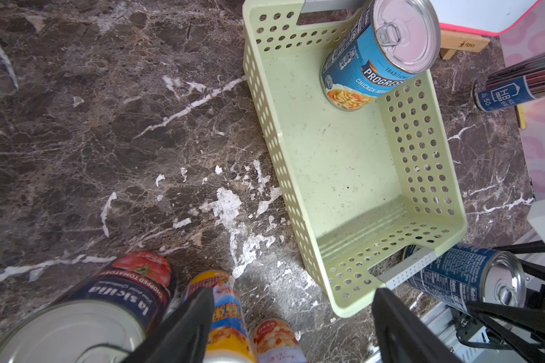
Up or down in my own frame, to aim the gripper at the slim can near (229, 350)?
down

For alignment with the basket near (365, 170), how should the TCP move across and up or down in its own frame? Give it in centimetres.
right 10.9 centimetres, then down 4.2 centimetres

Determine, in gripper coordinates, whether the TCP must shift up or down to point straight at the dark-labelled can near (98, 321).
down

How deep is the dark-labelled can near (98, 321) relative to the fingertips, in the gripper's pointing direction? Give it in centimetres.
1.3 centimetres

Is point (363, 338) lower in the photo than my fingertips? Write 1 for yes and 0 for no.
1

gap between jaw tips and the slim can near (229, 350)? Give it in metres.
0.064 metres

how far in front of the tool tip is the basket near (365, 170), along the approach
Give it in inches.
8.8 inches

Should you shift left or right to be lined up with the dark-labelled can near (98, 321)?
left

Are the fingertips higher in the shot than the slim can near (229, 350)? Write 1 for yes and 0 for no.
1

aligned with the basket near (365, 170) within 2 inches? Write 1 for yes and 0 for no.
0

